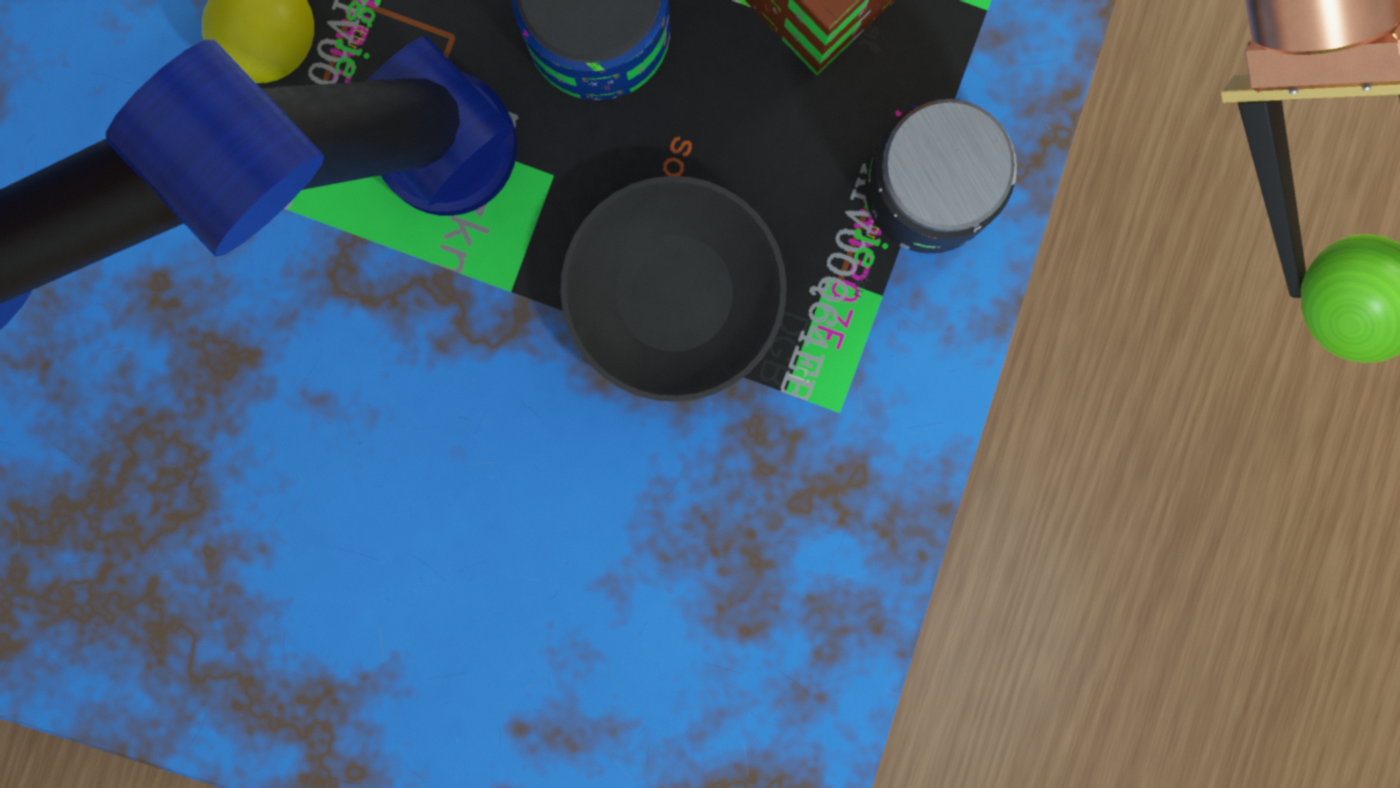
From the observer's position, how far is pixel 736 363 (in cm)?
154.0

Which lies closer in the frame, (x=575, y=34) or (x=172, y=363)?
(x=575, y=34)

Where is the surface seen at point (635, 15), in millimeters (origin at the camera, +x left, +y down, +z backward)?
(31, -179, -1431)

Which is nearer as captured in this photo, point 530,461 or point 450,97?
point 450,97

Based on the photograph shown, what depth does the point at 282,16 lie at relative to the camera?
1518 millimetres

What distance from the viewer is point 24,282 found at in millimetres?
1205

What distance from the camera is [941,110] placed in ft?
4.731

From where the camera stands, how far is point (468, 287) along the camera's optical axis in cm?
156.7

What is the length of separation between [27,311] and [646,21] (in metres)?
0.375

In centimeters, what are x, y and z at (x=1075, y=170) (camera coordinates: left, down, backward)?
(-28.8, -17.2, -231.8)

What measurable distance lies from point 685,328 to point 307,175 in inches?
17.59

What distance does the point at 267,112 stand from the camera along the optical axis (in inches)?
44.06

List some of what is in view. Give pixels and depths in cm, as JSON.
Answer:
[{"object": "jar", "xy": [940, 175], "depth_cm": 144.1}, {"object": "bowl", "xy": [673, 288], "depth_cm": 156.2}]

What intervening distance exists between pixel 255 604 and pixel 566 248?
0.803ft

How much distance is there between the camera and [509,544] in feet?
5.129

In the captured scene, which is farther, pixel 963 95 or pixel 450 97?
pixel 963 95

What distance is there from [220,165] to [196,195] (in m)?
0.015

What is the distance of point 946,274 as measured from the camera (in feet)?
5.140
